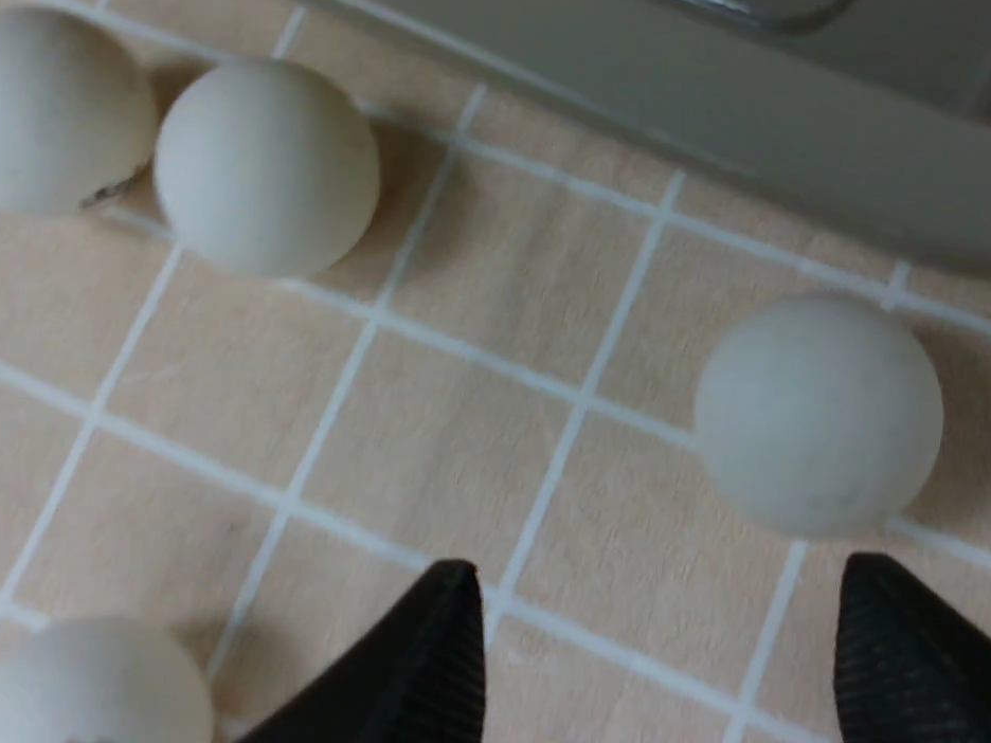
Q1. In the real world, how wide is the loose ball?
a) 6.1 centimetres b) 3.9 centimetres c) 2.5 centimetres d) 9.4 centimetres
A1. b

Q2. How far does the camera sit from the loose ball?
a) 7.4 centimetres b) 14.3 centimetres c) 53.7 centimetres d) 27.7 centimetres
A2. b

